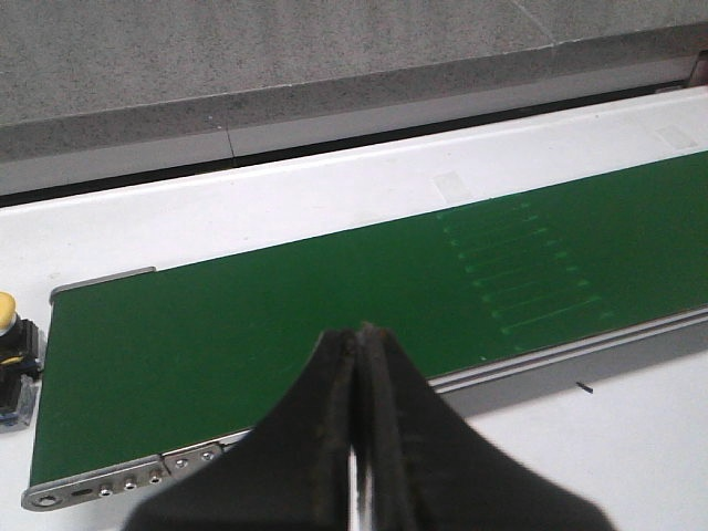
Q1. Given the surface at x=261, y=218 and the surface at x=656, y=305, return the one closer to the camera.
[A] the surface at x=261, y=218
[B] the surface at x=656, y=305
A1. B

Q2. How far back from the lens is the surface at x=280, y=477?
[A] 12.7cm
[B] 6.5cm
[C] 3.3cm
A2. B

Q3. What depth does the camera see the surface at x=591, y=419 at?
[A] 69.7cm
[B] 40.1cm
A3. B

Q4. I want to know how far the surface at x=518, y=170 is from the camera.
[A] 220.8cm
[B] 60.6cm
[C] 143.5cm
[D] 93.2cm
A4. B

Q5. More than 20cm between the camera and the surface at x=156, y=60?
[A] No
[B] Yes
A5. B

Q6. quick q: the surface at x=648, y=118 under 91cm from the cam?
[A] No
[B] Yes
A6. B

